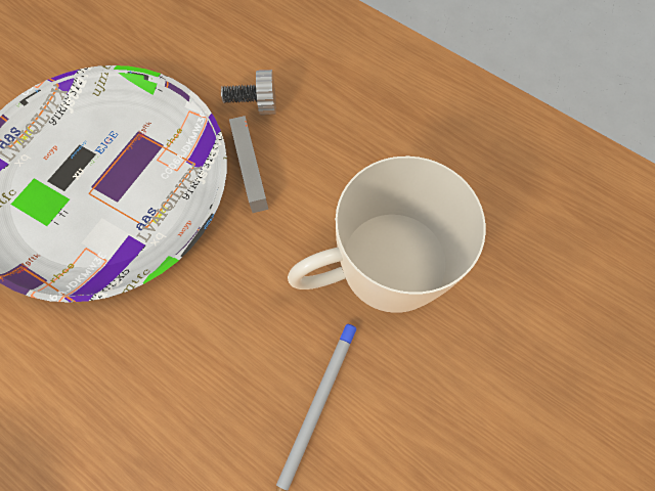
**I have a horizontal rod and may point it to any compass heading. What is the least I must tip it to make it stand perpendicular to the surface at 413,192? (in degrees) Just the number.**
6

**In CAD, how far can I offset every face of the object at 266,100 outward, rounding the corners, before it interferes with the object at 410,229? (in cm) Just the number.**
12.4

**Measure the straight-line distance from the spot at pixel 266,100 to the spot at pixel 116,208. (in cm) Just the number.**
15.8

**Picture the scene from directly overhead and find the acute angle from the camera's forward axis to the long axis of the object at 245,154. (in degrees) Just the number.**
16

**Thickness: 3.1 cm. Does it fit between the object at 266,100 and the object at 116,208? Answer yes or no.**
no

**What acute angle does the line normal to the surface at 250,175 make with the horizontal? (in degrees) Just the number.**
90

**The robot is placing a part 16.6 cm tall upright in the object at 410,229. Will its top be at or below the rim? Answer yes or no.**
no

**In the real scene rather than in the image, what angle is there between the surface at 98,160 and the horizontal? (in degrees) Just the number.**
0

